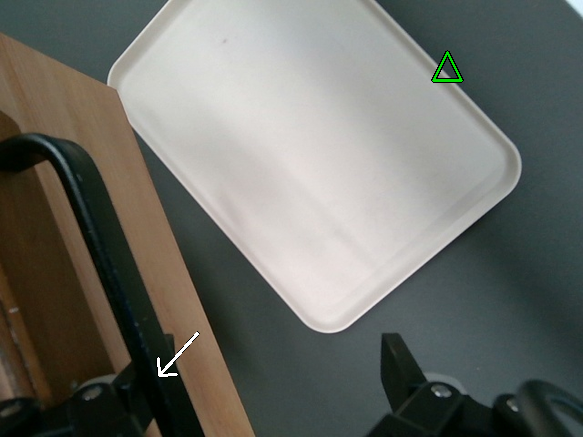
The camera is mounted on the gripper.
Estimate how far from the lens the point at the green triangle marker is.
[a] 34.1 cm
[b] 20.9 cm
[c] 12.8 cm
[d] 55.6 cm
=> [a] 34.1 cm
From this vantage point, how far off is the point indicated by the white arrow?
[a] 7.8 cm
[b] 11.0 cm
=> [b] 11.0 cm
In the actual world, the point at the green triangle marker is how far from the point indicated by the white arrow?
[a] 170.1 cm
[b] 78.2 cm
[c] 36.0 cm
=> [c] 36.0 cm
